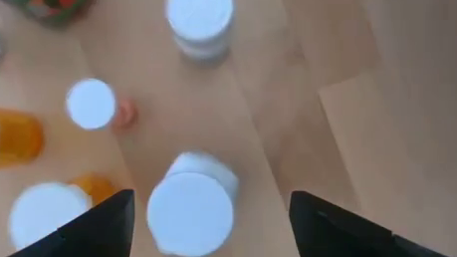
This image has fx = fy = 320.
Query: what correction lines the end effector up with the white cap located at [190, 212]? horizontal and vertical
(a) left: 8 mm, then down: 20 mm
(b) left: 8 mm, then up: 20 mm
Result: a
Query: How far away along the pointing direction is the white cap located at [190, 212] from the gripper fingertips?
(a) 30 mm
(b) 52 mm
Result: a
